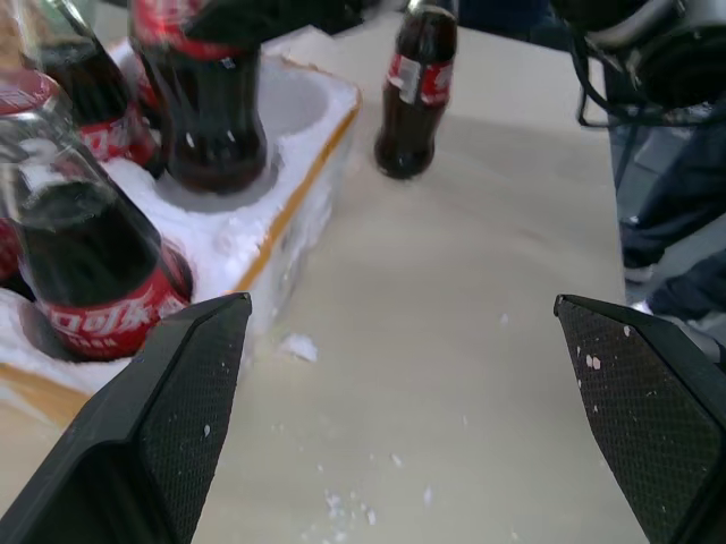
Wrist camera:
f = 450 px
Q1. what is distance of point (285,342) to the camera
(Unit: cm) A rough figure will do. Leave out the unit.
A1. 29

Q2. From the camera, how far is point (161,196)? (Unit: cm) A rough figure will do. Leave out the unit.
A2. 23

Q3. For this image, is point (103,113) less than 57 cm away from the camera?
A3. yes

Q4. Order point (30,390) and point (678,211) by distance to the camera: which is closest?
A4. point (30,390)

